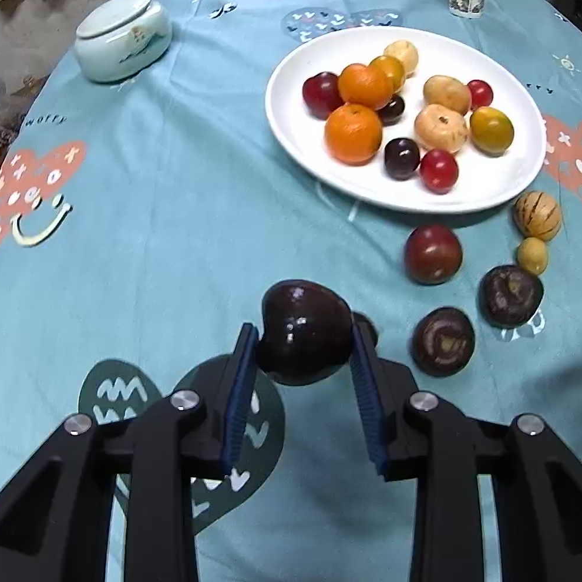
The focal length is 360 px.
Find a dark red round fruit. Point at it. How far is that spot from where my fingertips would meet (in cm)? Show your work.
Where the fingertips would meet: at (301, 334), depth ≈ 13.1 cm
Dark red round fruit: at (431, 251), depth ≈ 21.5 cm
Ahead = object depth - fingertip depth = 21.5 - 13.1 = 8.4 cm
Right of the fingertips ≈ 8.1 cm
Down from the fingertips ≈ -2.8 cm
Total distance = √(ahead² + right² + down²) = √(8.4² + 8.1² + (-2.8)²) = 12.0 cm
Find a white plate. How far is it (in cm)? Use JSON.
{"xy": [490, 181], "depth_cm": 26.6}
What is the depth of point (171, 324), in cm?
23.0
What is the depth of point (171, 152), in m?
0.310
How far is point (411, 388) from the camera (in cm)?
8.6
